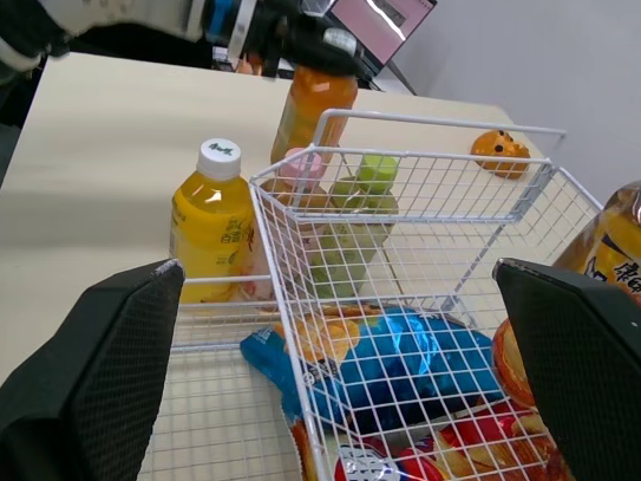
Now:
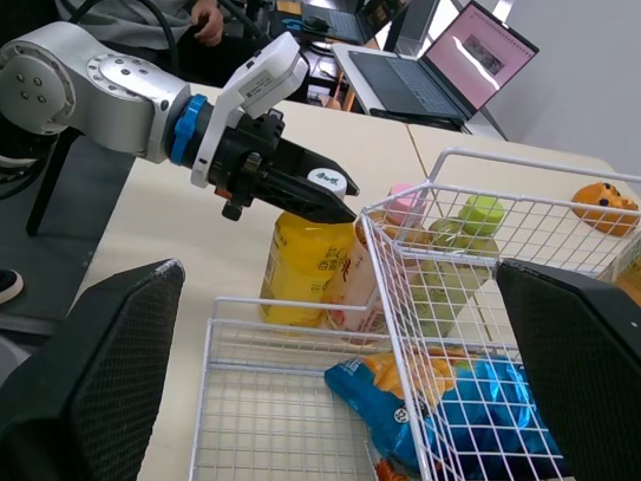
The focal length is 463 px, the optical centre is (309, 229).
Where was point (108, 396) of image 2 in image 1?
on the gripper
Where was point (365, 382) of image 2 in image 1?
[276, 349]
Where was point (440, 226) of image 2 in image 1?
[336, 188]
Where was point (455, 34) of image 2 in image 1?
out of view
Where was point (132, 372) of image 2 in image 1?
on the gripper
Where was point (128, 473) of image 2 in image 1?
on the gripper
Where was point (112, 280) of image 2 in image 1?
on the gripper
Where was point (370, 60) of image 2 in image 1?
hidden
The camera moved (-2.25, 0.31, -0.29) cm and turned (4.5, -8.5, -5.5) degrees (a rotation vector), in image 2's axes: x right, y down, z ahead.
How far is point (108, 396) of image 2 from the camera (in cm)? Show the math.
In image 1: it moves with the camera, so can't triangulate
Depth by eye ~ 6.3 cm
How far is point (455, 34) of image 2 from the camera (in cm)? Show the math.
In image 1: out of view, so can't triangulate
Depth by eye ~ 107.2 cm
